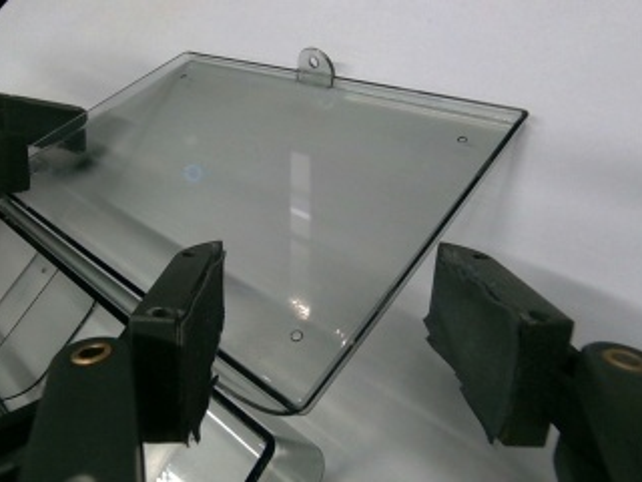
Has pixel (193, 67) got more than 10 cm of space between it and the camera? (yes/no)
Yes.
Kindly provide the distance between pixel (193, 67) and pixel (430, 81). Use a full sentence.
The distance of pixel (193, 67) from pixel (430, 81) is about 13.5 cm.
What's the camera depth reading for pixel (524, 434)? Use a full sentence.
Relative to the camera, pixel (524, 434) sits at a depth of 7.4 cm.
